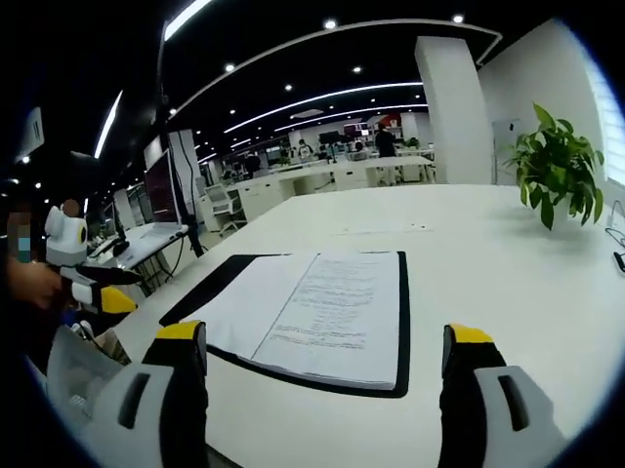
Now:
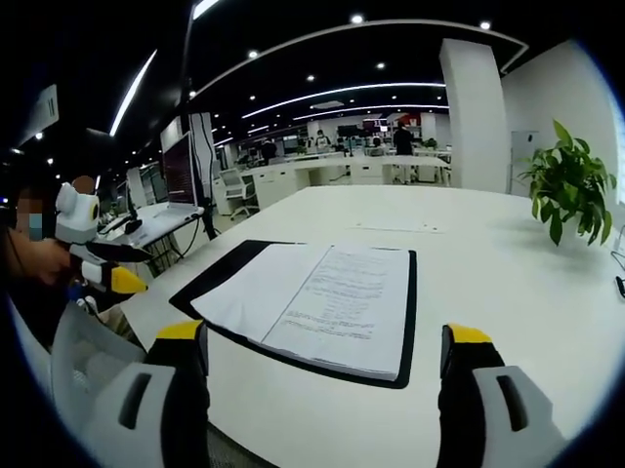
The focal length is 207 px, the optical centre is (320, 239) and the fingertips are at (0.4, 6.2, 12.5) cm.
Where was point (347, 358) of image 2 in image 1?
[340, 370]
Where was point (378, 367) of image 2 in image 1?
[373, 377]
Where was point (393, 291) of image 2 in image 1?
[383, 295]
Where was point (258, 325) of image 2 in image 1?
[247, 341]
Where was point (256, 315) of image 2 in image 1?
[245, 331]
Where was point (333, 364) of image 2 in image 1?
[326, 377]
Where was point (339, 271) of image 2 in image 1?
[326, 280]
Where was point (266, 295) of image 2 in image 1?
[254, 310]
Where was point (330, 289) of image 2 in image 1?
[318, 299]
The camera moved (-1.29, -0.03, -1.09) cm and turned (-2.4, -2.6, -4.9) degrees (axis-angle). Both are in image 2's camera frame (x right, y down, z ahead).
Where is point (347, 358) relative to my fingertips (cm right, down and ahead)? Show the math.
Same point in image 1: (340, 370)
Lens distortion: too large to triangulate
Depth by eye ≈ 21.7 cm
Right of the camera ≈ 3.2 cm
Down from the camera ≈ 14.3 cm
Offset = (right, down, depth) - fingertips = (3.2, 14.3, 21.7) - (0.4, 6.2, 12.5) = (2.8, 8.1, 9.2) cm
Would the fingertips close on that exact spot? no
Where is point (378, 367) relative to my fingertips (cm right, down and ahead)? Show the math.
Same point in image 1: (373, 377)
Lens distortion: too large to triangulate
Depth by eye ≈ 19.9 cm
Right of the camera ≈ 6.7 cm
Down from the camera ≈ 14.8 cm
Offset = (right, down, depth) - fingertips = (6.7, 14.8, 19.9) - (0.4, 6.2, 12.5) = (6.3, 8.6, 7.4) cm
Would the fingertips close on that exact spot? no
